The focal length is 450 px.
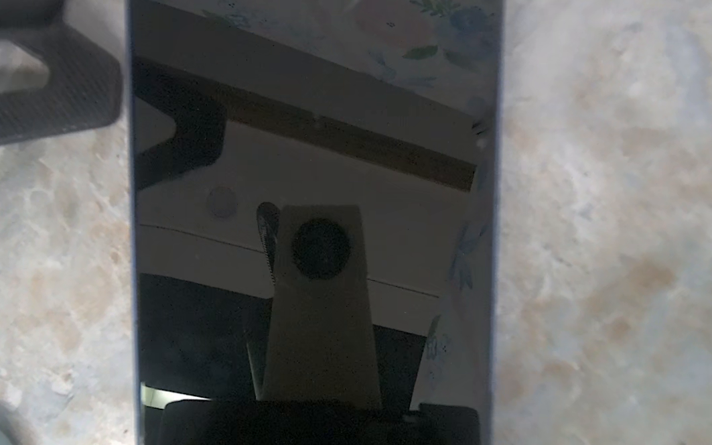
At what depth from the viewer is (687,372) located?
0.09m

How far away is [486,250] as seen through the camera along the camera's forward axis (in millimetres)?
91

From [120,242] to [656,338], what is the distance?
0.12 meters

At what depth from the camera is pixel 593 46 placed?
0.10 meters

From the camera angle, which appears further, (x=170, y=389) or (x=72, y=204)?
(x=72, y=204)

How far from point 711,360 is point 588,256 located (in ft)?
0.10

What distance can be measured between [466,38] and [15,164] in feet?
0.37

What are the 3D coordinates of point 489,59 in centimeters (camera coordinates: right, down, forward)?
(2.5, -2.9, 9.6)

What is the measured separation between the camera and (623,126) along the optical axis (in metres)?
0.10

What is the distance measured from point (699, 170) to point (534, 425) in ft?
0.18

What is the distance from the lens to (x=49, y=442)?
10.7 centimetres

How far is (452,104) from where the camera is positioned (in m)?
0.10

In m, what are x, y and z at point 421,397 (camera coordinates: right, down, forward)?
(0.012, 0.032, 0.086)

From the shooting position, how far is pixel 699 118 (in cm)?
9.6

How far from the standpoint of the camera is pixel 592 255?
0.10 meters

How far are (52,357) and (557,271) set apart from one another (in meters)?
0.12

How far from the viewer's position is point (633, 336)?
0.308 feet

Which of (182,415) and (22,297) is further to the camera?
(22,297)

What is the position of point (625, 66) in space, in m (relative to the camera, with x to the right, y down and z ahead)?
(0.052, -0.027, 0.098)

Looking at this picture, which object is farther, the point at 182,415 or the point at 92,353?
the point at 92,353

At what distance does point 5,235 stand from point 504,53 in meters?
0.13
